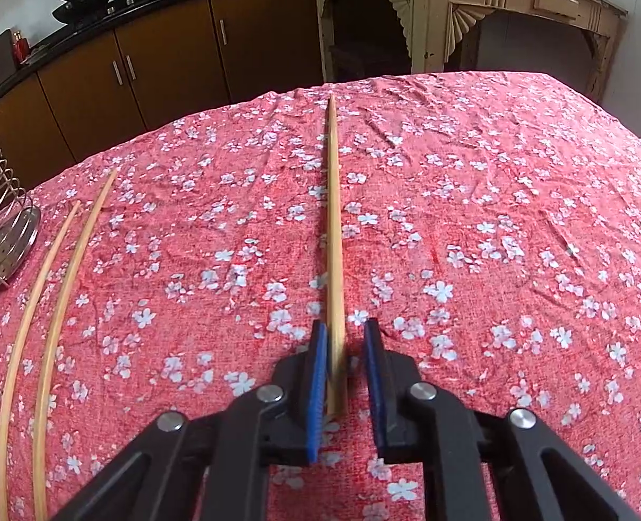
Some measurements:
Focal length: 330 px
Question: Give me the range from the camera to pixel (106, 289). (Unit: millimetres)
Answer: 156mm

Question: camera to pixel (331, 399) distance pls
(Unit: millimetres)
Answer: 112mm

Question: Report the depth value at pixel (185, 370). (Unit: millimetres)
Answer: 125mm

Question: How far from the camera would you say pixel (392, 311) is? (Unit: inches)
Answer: 5.3in

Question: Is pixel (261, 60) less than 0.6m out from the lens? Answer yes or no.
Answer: no

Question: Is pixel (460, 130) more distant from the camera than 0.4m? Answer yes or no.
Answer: no

